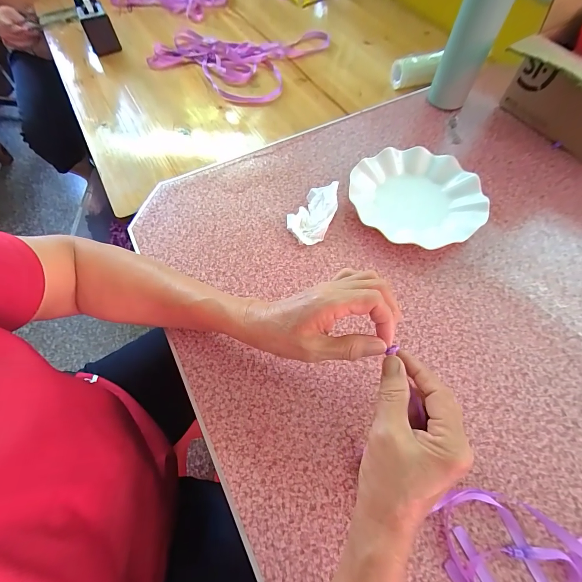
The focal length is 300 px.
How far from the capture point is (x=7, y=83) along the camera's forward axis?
5.522ft

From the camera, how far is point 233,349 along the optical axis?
35.2 centimetres

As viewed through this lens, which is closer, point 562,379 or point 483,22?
point 562,379

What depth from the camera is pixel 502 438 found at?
30.8 cm

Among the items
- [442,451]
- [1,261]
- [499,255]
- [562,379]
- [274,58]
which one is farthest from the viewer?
[274,58]

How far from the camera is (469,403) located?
12.82 inches

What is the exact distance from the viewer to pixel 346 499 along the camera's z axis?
11.10 inches

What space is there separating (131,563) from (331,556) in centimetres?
17.5

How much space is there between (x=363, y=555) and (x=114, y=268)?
329 mm

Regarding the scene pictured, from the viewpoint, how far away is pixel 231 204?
463 mm

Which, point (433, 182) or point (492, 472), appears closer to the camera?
point (492, 472)

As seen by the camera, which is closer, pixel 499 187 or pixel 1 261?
pixel 1 261

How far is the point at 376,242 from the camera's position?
426 millimetres

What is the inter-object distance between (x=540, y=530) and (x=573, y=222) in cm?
39.1

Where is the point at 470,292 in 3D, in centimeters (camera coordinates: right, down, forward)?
(22.5, 0.3, 38.9)

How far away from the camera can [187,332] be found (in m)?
0.36

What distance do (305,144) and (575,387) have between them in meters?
0.49

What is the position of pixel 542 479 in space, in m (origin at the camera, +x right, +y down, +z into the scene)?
(0.242, 0.183, 0.292)

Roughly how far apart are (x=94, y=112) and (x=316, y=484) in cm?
78.7

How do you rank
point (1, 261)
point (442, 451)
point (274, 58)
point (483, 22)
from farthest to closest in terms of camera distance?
1. point (274, 58)
2. point (483, 22)
3. point (1, 261)
4. point (442, 451)

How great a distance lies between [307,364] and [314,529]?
0.15 metres

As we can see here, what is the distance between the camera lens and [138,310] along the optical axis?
319 mm

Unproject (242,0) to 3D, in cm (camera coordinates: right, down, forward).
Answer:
(-13.2, -76.7, 83.7)
